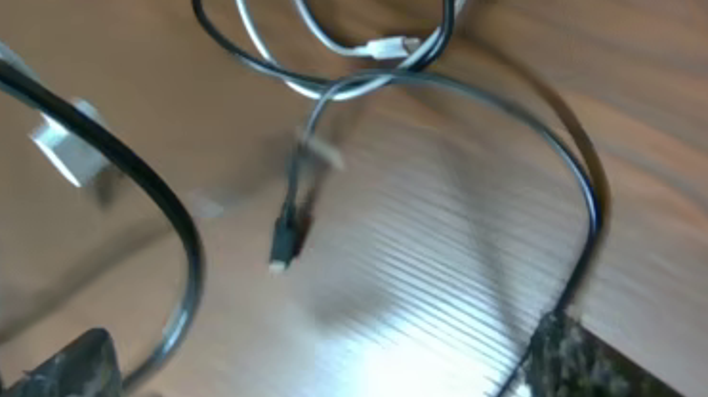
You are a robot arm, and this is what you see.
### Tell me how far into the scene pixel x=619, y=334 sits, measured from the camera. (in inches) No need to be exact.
It's about 9 inches away.

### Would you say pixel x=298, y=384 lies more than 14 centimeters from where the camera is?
Yes

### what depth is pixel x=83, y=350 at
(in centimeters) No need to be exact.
Close to 8 centimeters.

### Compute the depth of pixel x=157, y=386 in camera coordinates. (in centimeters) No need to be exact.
Looks like 34 centimeters.

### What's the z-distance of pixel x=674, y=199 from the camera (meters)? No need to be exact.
Its depth is about 0.22 meters.

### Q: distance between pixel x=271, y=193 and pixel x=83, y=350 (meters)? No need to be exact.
Straight line: 0.21 meters.

